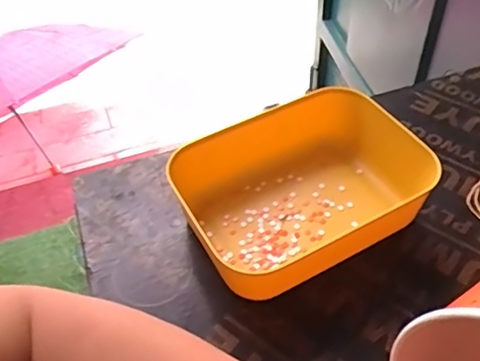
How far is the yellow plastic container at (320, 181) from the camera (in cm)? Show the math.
Edges: (204, 250), (422, 140)
True span ≈ 20.3 cm
Span in the image = √((422 − 204)² + (250 − 140)²) = 244 px
Focal length ≈ 510 px
Distance from the camera = focal length × true span ÷ span in the image = 510 × 20.3 ÷ 244 = 42.4 cm
